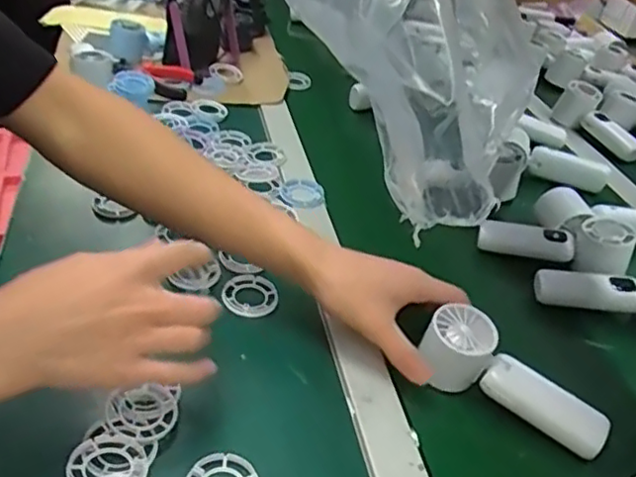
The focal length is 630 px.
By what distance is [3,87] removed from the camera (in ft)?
1.786

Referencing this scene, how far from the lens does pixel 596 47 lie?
1258mm

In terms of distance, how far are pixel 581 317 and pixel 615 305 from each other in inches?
2.15

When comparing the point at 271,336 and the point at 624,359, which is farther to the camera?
the point at 624,359

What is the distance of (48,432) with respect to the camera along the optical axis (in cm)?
45.0

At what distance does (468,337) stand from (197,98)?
1.878ft

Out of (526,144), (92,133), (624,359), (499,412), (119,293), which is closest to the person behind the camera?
(119,293)

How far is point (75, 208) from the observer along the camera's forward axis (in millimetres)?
653

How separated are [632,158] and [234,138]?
0.579 m

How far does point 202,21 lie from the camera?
974 millimetres

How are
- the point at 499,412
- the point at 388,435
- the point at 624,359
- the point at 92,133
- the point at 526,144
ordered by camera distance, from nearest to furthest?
the point at 388,435 → the point at 499,412 → the point at 92,133 → the point at 624,359 → the point at 526,144

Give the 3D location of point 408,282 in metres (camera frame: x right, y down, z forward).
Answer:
(0.074, 0.037, 0.530)

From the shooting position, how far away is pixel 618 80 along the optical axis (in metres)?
1.170

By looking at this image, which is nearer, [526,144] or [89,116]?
[89,116]

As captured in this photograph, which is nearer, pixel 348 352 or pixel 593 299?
pixel 348 352

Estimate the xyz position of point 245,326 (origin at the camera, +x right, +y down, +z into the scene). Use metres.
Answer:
(-0.065, 0.079, 0.569)

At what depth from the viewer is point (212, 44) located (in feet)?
3.371

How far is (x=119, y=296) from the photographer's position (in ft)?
1.266

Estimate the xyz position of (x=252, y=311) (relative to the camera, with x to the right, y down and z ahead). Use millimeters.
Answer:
(-61, 68, 585)

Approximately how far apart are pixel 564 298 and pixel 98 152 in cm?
49.6

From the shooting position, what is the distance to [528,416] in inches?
20.56

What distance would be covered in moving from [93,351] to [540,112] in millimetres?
861

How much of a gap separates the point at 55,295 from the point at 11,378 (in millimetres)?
54
